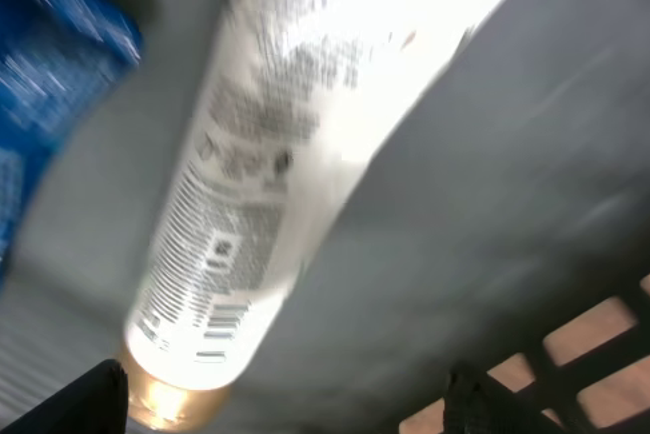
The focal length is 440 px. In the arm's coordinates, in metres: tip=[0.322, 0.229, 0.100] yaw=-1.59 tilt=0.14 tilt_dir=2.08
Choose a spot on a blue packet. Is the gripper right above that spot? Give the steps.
Blue packet: pixel (12, 56)
Spot straight below the gripper: (302, 219)
Error right in the picture ≈ -0.078 m
Error up in the picture ≈ 0.059 m
Picture right, in the arm's axes = (cos(yaw), sin(yaw)) = (cos(-1.59), sin(-1.59)) = (-0.019, -1.000)
Picture up, in the arm's axes = (-sin(yaw), cos(yaw)) = (1.000, -0.019)
Move = error right * picture right + error up * picture up = -0.078 * (-0.019, -1.000) + 0.059 * (1.000, -0.019) = (0.060, 0.077) m
Target = tip + move = (0.322, 0.229) + (0.060, 0.077) = (0.382, 0.306) m
Length of the move = sqrt(0.060^2 + 0.077^2) = 0.098 m
Lined up (within 0.02 m)? 0.098 >= 0.02, so no
